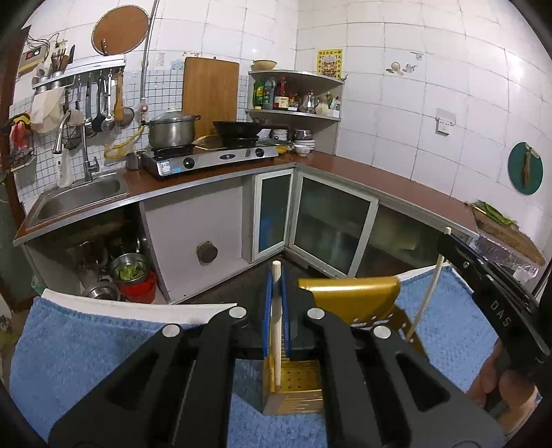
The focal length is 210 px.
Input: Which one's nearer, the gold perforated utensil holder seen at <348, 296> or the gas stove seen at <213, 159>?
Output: gold perforated utensil holder
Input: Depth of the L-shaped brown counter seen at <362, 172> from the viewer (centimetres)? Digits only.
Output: 124.0
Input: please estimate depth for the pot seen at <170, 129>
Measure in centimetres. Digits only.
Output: 83.4
